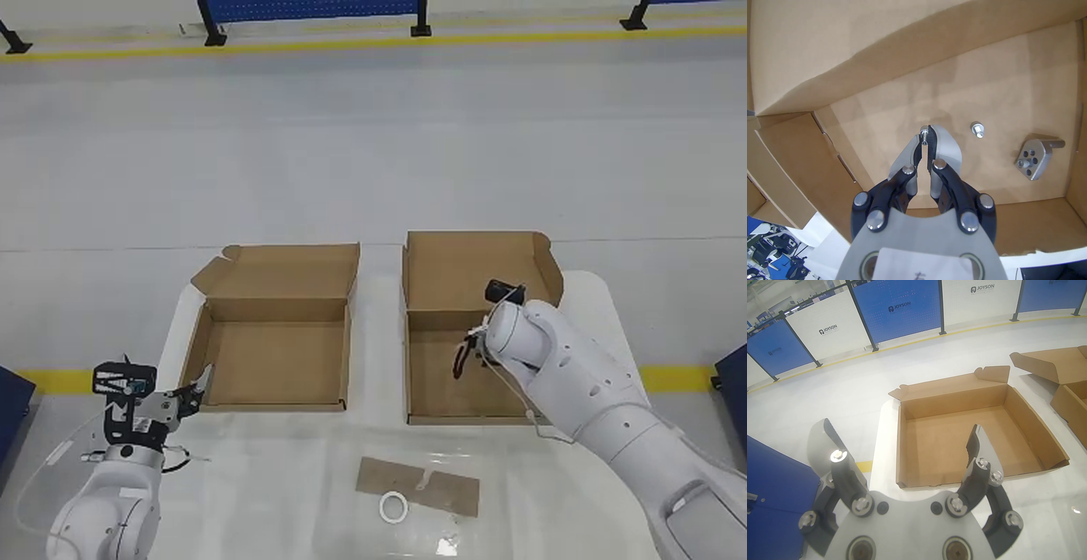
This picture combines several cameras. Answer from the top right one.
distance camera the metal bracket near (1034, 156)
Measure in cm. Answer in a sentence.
The z-distance from the camera to the metal bracket near (1034, 156) is 13 cm.
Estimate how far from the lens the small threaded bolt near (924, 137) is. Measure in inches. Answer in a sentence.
Looking through the camera, the small threaded bolt near (924, 137) is about 5 in away.
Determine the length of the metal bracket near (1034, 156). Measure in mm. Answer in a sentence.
The object referred to as the metal bracket near (1034, 156) is roughly 45 mm long.
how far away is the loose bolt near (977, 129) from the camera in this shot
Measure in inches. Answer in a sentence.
The loose bolt near (977, 129) has a depth from the camera of 5 in.
